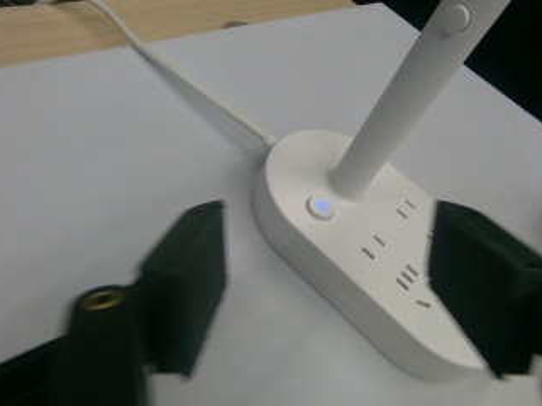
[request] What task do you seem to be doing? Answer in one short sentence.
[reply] I seem to be reaching toward the white device on the table, perhaps to press its button or grasp it.
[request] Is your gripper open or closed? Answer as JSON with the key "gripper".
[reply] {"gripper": "open"}
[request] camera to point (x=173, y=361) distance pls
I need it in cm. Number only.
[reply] 7.0
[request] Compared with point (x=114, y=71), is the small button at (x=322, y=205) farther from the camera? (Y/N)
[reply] N
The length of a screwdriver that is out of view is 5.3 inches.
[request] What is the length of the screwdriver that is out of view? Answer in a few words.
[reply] 5.3 inches
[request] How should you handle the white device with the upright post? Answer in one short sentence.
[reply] Press gently on its controls and keep the base steady so it doesn't slide or tip.
